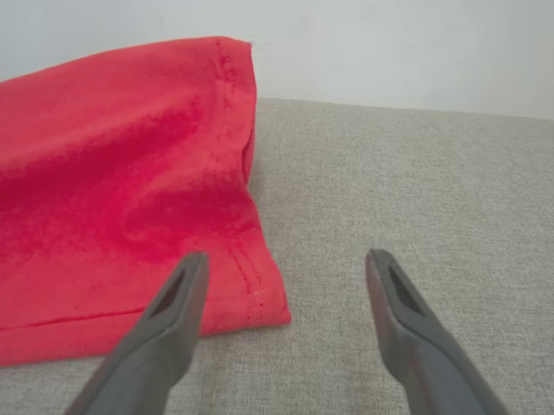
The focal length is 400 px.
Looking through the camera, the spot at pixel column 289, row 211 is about 21.8 centimeters away.
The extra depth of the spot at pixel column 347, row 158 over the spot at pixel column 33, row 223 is 9.0 centimeters.
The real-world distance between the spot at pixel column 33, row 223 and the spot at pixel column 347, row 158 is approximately 18.6 centimeters.
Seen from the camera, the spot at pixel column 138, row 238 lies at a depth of 18.0 centimeters.
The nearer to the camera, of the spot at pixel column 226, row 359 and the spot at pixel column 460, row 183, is the spot at pixel column 226, row 359.
